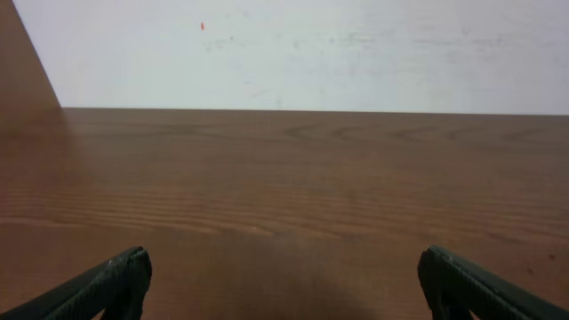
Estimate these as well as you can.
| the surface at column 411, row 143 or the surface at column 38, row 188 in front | The surface at column 38, row 188 |
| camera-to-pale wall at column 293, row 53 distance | 55.2cm |
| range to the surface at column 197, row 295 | 26.0cm |
